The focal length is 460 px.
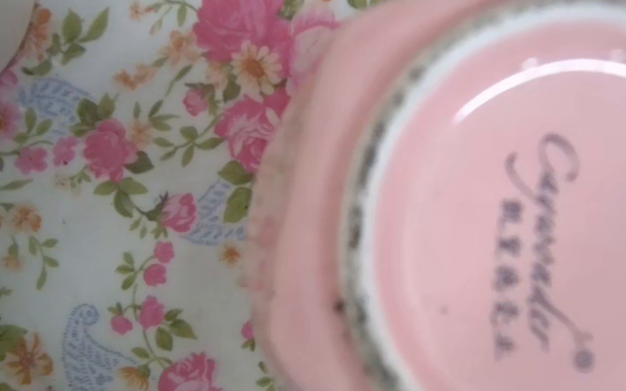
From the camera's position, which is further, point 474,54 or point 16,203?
point 16,203

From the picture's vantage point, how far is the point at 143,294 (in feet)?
0.517

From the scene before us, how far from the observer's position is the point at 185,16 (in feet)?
0.552

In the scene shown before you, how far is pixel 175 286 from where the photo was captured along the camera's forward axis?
0.157m

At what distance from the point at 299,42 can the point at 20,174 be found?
99 millimetres

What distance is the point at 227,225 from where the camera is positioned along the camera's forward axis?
0.158m

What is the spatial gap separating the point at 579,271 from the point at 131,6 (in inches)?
6.56

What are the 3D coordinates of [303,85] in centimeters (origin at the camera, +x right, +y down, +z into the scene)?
(-0.2, -3.4, 16.1)

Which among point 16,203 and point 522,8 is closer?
point 522,8

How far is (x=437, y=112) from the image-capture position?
43 millimetres

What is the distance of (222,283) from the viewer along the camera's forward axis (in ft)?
0.511

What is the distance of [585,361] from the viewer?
0.136 feet

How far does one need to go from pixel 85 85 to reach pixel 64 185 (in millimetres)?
31

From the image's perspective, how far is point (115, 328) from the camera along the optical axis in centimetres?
15.7

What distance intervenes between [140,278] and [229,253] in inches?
1.16

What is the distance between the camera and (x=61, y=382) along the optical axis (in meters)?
0.157

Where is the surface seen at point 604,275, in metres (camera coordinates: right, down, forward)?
(0.030, 0.008, 0.042)

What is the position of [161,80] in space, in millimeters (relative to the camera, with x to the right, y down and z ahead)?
(-48, -35, 166)
